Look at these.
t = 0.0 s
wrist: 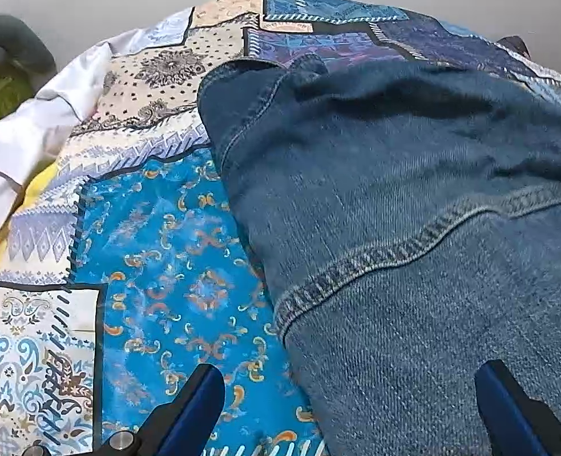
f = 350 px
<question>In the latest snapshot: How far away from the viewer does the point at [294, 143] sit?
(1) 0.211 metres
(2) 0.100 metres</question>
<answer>1</answer>
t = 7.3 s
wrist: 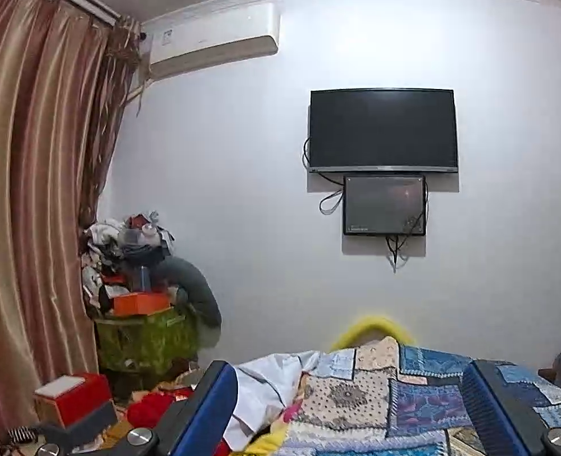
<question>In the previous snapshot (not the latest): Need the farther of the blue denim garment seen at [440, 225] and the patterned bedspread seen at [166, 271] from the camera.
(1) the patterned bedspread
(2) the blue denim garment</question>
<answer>1</answer>
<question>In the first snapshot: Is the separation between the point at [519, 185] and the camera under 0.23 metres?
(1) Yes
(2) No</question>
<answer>1</answer>
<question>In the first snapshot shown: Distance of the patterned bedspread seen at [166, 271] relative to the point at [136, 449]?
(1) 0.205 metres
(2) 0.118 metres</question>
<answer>1</answer>
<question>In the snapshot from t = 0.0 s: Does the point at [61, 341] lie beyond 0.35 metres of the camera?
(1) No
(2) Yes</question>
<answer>1</answer>
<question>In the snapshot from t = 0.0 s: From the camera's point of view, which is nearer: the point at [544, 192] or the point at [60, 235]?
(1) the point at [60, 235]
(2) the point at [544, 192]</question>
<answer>2</answer>
